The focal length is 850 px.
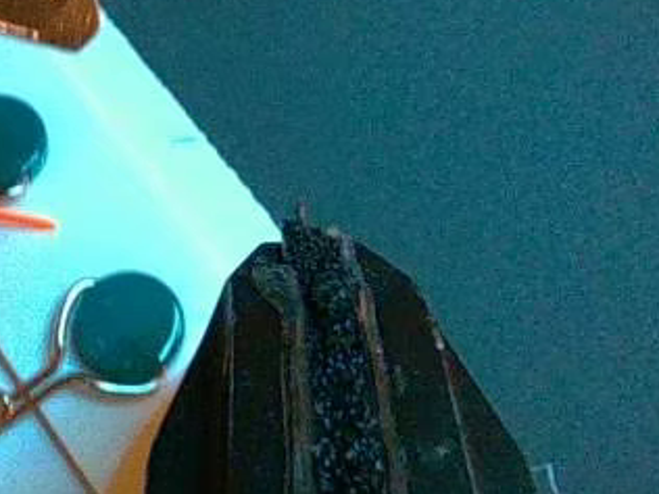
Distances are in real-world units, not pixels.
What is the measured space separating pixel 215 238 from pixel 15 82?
57 mm

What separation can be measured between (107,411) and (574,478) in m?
0.096

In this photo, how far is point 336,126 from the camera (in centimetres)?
20.0

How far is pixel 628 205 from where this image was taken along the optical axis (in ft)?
0.695

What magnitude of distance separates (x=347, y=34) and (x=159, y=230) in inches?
2.87

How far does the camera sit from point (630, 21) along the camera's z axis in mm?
233

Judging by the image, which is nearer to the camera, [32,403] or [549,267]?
[32,403]

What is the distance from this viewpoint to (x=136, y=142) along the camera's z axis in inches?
7.16

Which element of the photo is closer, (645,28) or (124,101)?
(124,101)

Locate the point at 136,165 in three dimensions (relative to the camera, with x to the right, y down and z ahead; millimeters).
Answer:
(-42, -18, 179)

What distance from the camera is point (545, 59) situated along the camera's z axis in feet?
0.727

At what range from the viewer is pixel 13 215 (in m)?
0.166

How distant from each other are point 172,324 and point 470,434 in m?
0.096

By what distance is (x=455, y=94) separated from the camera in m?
0.211

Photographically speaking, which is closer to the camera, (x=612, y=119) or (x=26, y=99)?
(x=26, y=99)

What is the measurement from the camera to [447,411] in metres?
0.080

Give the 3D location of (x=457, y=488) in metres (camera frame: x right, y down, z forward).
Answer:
(0.010, 0.020, 0.073)

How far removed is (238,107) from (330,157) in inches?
0.96

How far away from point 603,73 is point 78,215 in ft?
0.454

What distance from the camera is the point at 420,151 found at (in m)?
0.203

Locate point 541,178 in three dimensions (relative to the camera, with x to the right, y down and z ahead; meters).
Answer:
(0.050, -0.017, 0.209)
